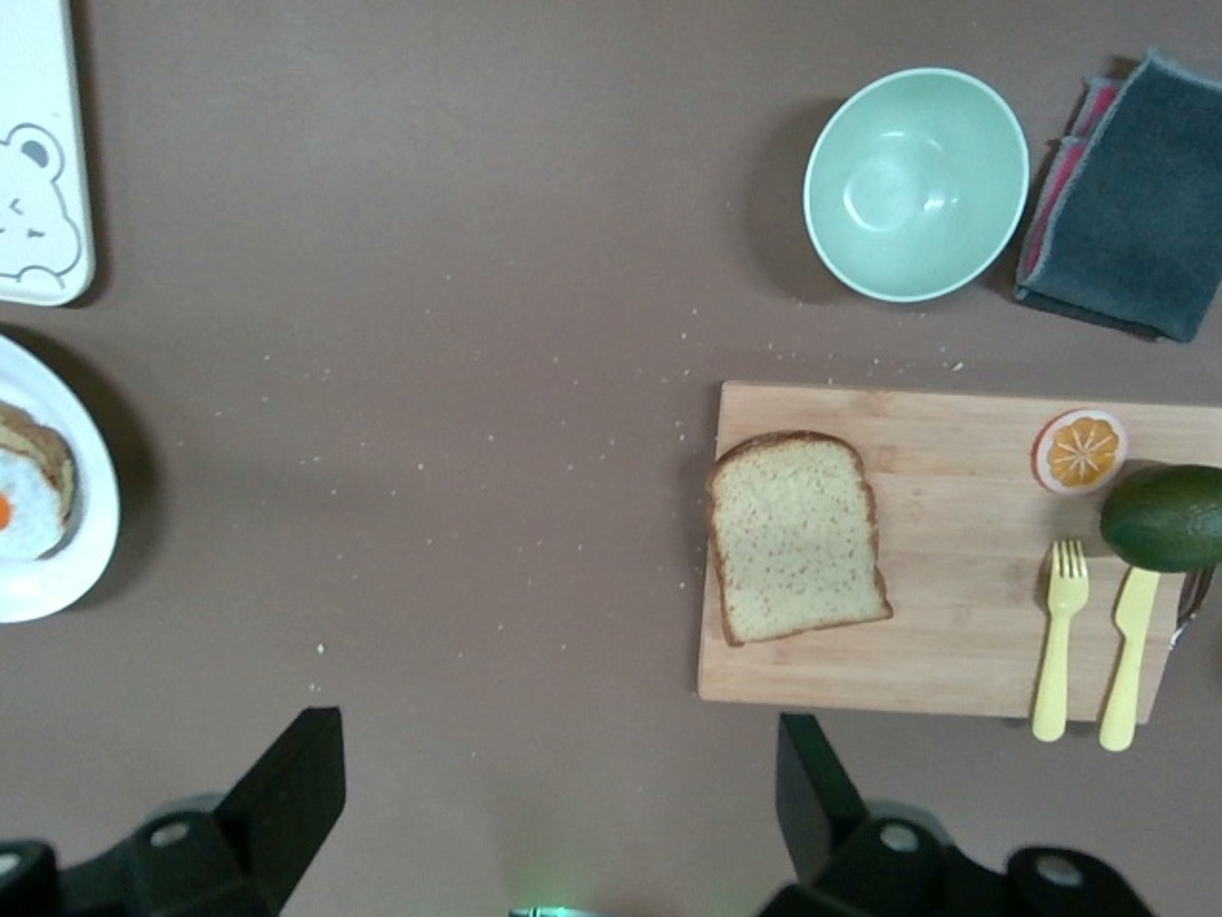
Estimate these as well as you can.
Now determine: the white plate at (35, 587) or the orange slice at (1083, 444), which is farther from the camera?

The white plate.

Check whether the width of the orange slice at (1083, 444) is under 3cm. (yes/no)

No.

